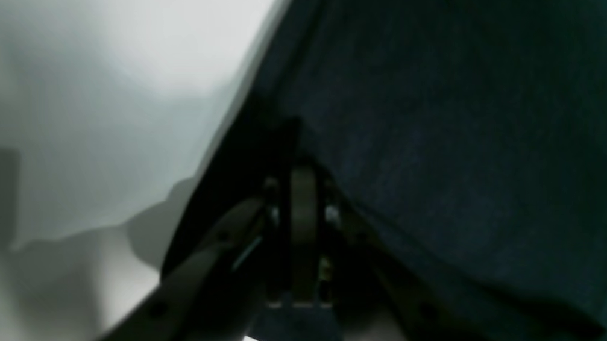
- Please report the distance between the lens and the spot at 113,46.
A) 21in B) 5in C) 10in D) 2in
- B
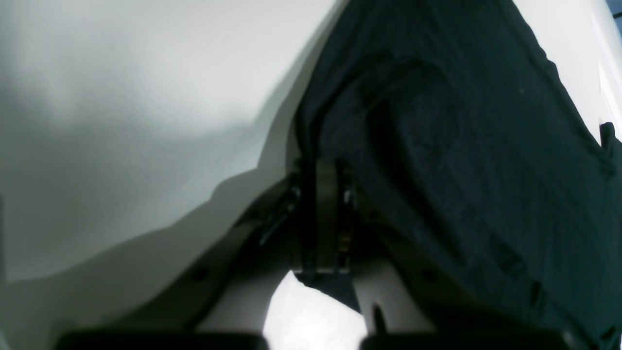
- Please report the distance between the lens and the spot at 234,122.
A) 3in B) 9in C) 5in D) 16in
- C
